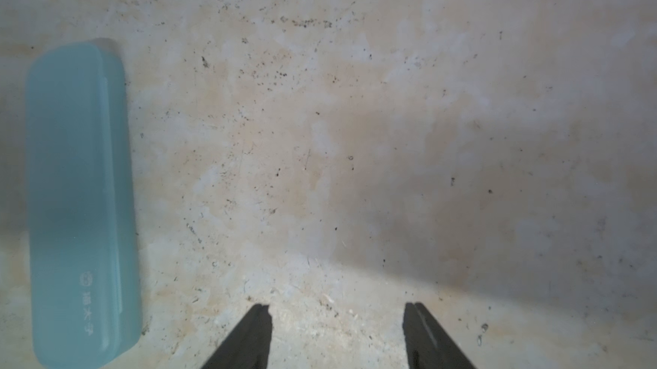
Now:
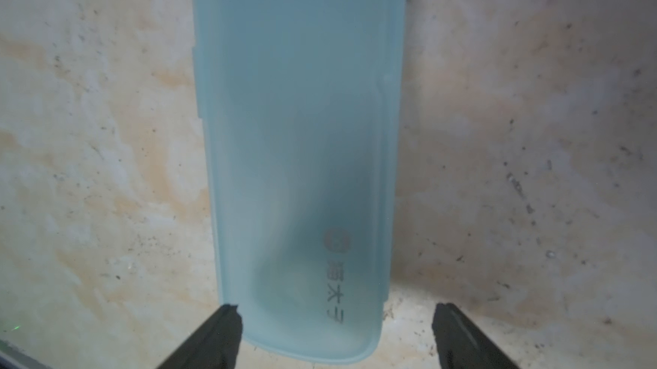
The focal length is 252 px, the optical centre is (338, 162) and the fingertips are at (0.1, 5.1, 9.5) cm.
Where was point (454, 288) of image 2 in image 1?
[176, 299]
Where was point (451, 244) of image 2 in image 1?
[169, 270]
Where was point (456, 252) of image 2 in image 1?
[173, 275]
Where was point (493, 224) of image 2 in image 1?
[186, 253]
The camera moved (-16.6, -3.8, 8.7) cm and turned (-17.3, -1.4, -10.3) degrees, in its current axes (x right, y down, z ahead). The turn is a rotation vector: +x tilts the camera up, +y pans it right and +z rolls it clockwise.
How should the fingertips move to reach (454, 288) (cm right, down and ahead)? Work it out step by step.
In image 1: (176, 299)
Lens distortion: small
With the camera's turn undone = (176, 299) rotated by (17.3, 1.4, 10.3) degrees = (185, 185)
Disparity in x = 185 − 454 = -269 px
Pixels from centre = 185 − 338 = -153 px
Depth = (focal length × move right − pixels from centre × move ahead) / disparity = (252 × (-16.6) − (-153) × 8.7) / (-269) = (-4183.2 − (-1331.1)) / (-269) = -2852.1 / (-269) = 10.6 cm
Right of the camera ≈ 4.9 cm
Down from the camera ≈ 4.9 cm
From the fingertips = (right, down, depth) − fingertips = (4.9, 4.9, 10.6) − (0.1, 5.1, 9.5) = (4.8, -0.2, 1.1) cm
Is that point where the fingertips would close? maybe
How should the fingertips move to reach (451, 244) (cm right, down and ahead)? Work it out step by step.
In image 1: (169, 270)
Lens distortion: small
With the camera's turn undone = (169, 270) rotated by (17.3, 1.4, 10.3) degrees = (179, 159)
Disparity in x = 179 − 451 = -272 px
Pixels from centre = 179 − 338 = -159 px
Depth = (focal length × move right − pixels from centre × move ahead) / disparity = (252 × (-16.6) − (-159) × 8.7) / (-272) = (-4183.2 − (-1383.3)) / (-272) = -2799.9 / (-272) = 10.3 cm
Right of the camera ≈ 4.6 cm
Down from the camera ≈ 3.1 cm
From the fingertips = (right, down, depth) − fingertips = (4.6, 3.1, 10.3) − (0.1, 5.1, 9.5) = (4.5, -2.0, 0.8) cm
Is that point where the fingertips would close? no
